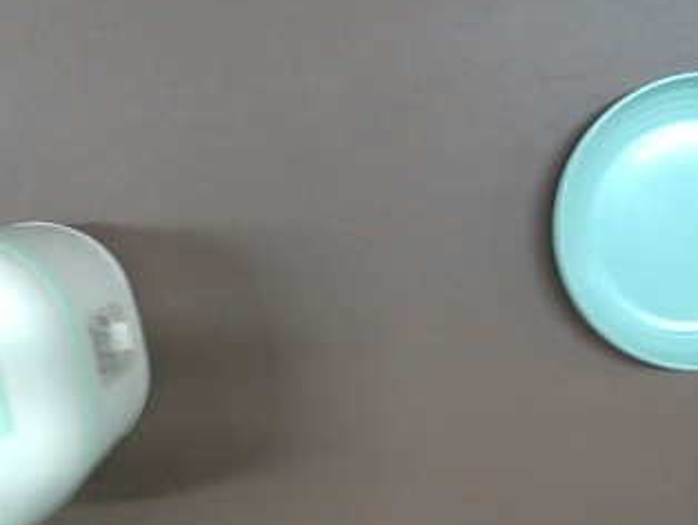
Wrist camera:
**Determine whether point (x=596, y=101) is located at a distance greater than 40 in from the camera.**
no

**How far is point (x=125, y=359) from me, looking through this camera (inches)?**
The range from the camera to point (x=125, y=359) is 21.1 in.

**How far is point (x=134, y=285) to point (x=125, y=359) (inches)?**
Measured in 3D, the distance from point (x=134, y=285) to point (x=125, y=359) is 3.3 in.

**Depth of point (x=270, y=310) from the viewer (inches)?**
Seen from the camera, point (x=270, y=310) lies at a depth of 23.7 in.

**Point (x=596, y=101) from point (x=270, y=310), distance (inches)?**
Going straight from point (x=596, y=101) to point (x=270, y=310) covers 10.5 in.

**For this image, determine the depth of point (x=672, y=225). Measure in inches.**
Looking through the camera, point (x=672, y=225) is about 22.5 in away.

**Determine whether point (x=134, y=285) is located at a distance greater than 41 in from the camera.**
no

